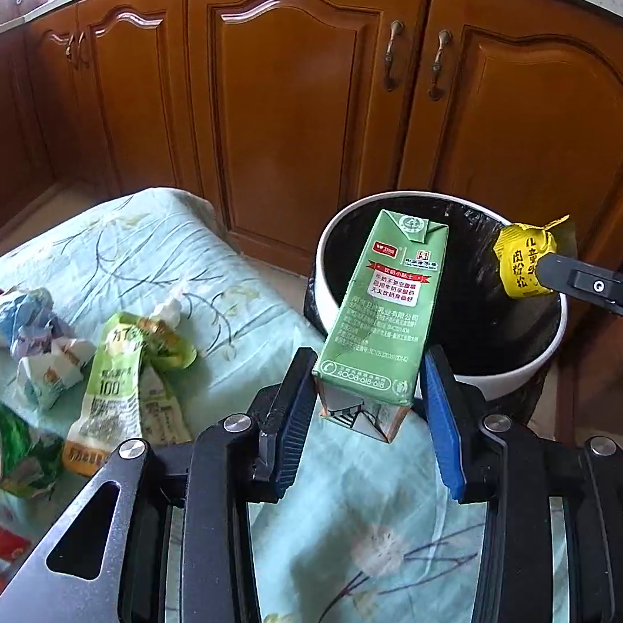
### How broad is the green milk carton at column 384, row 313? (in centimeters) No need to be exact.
3 cm

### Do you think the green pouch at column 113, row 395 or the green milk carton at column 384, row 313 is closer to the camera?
The green milk carton is closest.

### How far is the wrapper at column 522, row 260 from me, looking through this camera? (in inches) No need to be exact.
The camera is 8 in from the wrapper at column 522, row 260.

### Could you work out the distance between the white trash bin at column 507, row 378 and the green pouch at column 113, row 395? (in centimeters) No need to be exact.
Roughly 23 cm.

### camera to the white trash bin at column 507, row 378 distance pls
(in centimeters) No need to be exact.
20 cm.

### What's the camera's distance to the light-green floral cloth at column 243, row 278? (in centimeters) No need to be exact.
Its depth is about 27 cm.

